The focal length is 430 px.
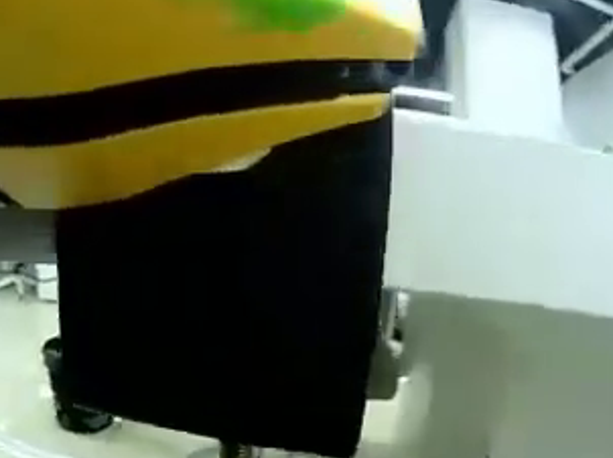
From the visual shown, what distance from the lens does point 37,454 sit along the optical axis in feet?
3.170

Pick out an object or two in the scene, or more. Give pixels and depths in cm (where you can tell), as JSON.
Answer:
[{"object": "bin", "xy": [72, 410]}, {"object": "black clamp fixture", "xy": [220, 317], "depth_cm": 5.6}, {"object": "white desk", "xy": [585, 217], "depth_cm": 5.4}]

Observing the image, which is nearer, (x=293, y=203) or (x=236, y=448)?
(x=293, y=203)

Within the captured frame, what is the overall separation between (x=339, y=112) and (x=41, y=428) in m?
1.557

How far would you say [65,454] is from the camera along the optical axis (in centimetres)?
100.7

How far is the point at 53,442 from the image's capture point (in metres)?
1.057

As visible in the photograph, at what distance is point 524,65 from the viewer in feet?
8.940

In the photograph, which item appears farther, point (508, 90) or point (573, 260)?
point (508, 90)

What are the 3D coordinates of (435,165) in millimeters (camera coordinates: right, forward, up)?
(17, 56, 9)

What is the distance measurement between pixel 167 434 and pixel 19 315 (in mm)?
1906

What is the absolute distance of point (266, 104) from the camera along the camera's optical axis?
4.0cm

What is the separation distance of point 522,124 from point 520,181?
10.323ft

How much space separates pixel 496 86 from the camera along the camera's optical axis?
2.730 m

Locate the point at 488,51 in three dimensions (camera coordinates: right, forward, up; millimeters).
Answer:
(1336, 2746, 1338)

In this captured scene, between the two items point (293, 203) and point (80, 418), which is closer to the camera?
point (293, 203)

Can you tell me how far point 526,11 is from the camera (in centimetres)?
274.3

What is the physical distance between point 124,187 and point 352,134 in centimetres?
2.9

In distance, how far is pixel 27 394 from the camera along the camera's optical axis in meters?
1.356
